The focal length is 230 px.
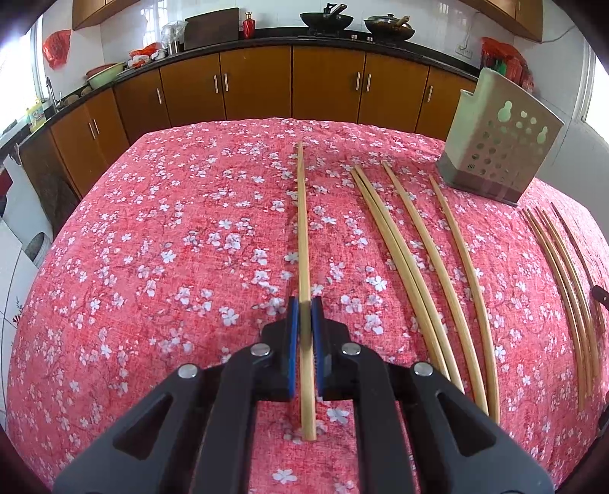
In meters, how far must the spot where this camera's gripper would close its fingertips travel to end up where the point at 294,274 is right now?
0.025

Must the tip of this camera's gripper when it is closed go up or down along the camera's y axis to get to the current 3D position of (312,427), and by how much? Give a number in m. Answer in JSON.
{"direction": "down", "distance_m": 0.052}

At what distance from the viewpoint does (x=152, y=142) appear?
277 mm

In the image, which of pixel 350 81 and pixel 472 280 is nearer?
pixel 472 280

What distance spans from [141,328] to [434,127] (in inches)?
64.55

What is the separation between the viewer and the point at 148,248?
15.4cm

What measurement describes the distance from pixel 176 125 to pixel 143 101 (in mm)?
304

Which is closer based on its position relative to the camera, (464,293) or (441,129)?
(464,293)

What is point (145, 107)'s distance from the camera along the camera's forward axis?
101.8 centimetres

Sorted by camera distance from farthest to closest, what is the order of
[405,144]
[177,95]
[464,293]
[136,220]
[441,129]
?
1. [441,129]
2. [177,95]
3. [405,144]
4. [136,220]
5. [464,293]

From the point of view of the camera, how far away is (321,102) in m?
1.123

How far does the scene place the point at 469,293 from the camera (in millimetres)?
139

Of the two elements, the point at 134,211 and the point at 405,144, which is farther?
the point at 405,144

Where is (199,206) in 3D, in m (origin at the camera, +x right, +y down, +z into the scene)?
(-0.089, -0.036, 0.184)

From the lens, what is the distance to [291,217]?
7.00 inches

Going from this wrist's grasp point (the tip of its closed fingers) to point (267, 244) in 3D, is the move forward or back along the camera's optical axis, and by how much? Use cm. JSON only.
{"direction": "forward", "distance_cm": 3.0}

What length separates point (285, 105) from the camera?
1.134 m

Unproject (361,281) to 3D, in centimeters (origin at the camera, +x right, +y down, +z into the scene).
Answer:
(3.7, 2.1, 14.5)

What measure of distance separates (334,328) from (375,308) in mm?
50

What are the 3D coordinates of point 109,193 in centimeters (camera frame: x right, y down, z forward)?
(-23.0, -6.5, 20.1)

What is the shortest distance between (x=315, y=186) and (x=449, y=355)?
17.0 centimetres

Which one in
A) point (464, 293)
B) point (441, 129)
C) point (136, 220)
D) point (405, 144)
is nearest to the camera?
point (464, 293)

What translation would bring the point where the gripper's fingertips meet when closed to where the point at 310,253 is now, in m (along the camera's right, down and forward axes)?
(0.004, -0.031, 0.026)

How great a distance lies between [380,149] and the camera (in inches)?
10.23

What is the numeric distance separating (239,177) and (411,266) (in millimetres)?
170

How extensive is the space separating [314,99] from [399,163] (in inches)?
44.41

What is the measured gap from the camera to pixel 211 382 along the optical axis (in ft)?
0.215
